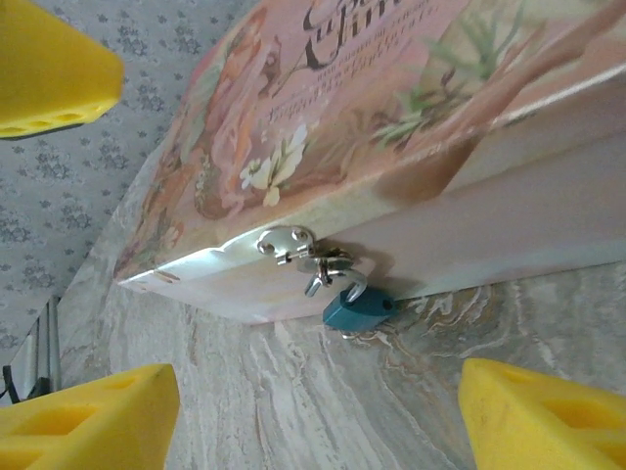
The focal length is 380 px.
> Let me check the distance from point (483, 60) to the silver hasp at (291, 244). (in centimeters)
7.4
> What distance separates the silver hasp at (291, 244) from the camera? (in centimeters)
12.6
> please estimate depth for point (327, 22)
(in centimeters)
15.6
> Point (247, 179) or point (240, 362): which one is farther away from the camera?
point (240, 362)
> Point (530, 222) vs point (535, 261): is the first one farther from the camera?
no
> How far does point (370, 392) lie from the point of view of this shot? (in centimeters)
16.7
